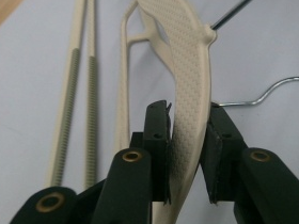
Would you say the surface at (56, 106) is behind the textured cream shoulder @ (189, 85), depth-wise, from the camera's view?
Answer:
yep
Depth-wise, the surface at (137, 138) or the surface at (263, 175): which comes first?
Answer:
the surface at (263, 175)
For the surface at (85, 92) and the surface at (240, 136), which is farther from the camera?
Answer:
the surface at (85, 92)
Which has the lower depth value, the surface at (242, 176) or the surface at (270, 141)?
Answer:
the surface at (242, 176)
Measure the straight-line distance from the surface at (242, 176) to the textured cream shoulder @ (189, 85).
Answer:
around 3.8 cm
